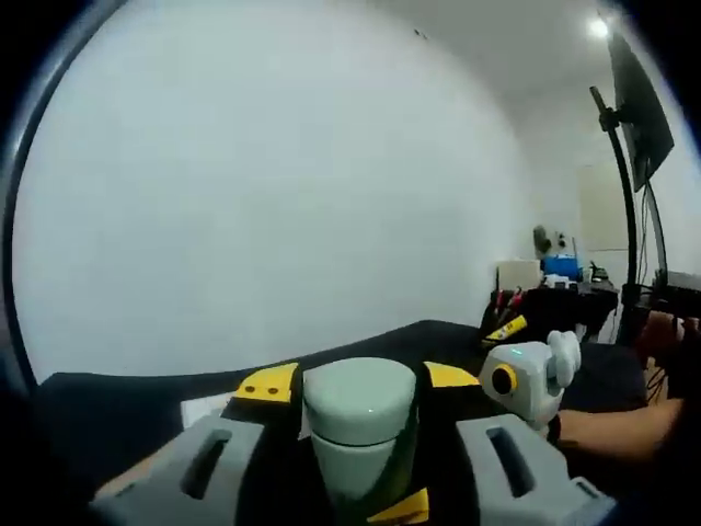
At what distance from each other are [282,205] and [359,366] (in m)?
0.46

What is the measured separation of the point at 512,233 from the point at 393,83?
1.07 metres

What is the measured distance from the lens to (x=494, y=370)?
0.487 ft

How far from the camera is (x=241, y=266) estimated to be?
0.45 m

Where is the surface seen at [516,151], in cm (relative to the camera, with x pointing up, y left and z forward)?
(88.2, -128.1, 136.9)

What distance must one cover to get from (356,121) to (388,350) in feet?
2.09

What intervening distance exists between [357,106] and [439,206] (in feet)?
1.46

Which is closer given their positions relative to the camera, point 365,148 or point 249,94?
point 249,94

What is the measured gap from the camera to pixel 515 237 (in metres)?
1.22

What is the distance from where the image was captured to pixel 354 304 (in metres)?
0.59

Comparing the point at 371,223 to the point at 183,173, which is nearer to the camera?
the point at 183,173

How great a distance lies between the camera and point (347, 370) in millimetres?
107

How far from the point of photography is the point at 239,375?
1.328ft

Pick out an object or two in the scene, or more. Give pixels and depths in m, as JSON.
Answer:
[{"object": "pale green cylindrical plastic cup", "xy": [357, 423], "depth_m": 0.078}]

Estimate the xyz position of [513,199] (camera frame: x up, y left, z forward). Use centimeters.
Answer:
(40.6, -102.0, 121.7)

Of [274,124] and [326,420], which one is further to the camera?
[274,124]

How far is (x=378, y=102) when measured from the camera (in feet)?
2.12

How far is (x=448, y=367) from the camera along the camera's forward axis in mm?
97
